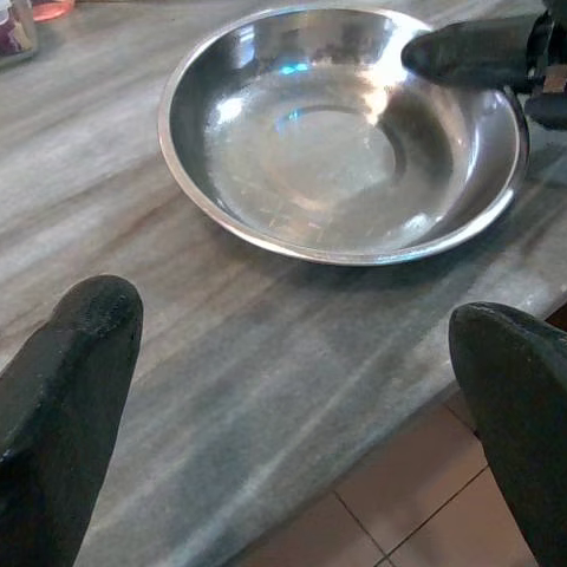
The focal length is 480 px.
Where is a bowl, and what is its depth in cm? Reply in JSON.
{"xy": [343, 131], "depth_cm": 25.6}
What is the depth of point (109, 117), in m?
0.295
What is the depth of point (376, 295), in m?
0.189
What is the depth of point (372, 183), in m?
0.234
